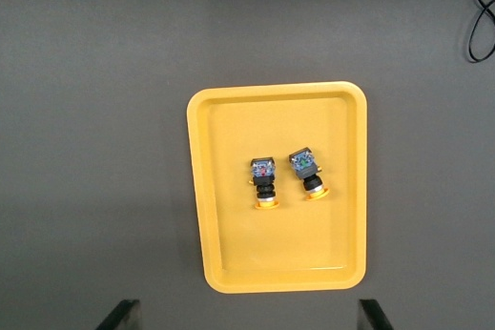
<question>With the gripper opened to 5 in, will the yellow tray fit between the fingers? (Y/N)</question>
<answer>N</answer>
